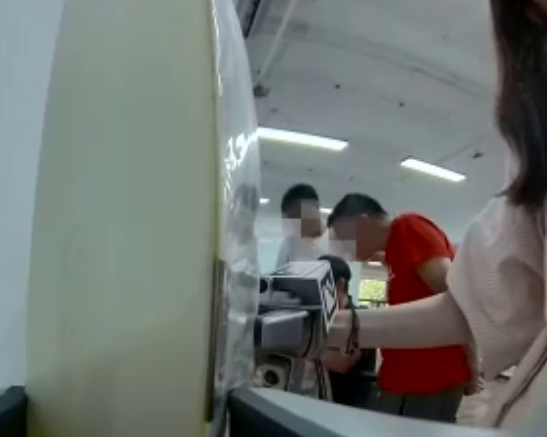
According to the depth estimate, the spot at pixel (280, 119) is 4.23 m from the camera.
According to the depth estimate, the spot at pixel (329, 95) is 3.80 m from the camera.
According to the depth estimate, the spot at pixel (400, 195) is 5.90 m from the camera.
